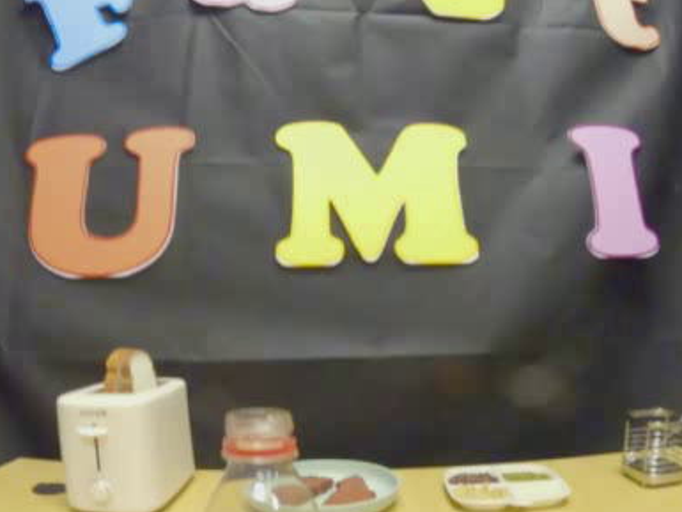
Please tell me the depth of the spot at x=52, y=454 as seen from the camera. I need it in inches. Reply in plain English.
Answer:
In this image, the depth of the spot at x=52, y=454 is roughly 34.1 inches.
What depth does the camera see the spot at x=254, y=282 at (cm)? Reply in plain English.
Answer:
Along the camera's viewing axis, the spot at x=254, y=282 is 93.6 centimeters out.
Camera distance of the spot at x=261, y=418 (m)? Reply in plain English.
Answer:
From the viewpoint of this photo, the spot at x=261, y=418 is 0.221 meters away.
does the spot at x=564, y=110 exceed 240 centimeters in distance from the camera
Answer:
No
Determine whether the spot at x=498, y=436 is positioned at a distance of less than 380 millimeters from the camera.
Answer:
No
